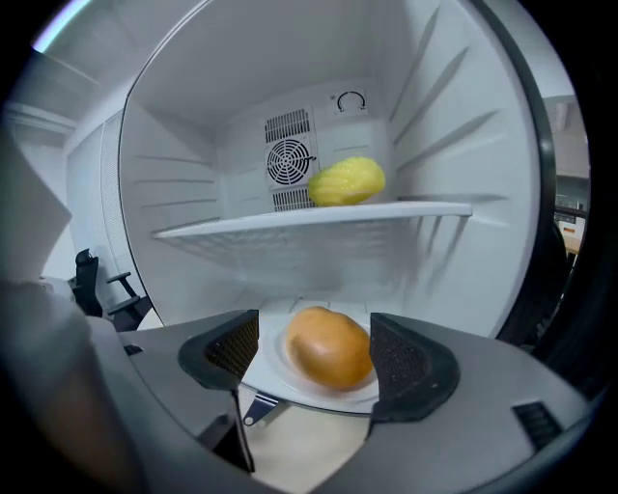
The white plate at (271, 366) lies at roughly 14.1 cm from the camera.
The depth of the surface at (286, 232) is 28.2 cm.
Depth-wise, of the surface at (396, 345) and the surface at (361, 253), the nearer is the surface at (396, 345).
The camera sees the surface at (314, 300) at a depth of 26.7 cm.
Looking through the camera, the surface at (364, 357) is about 10.5 cm away.
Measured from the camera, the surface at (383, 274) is 24.2 cm away.
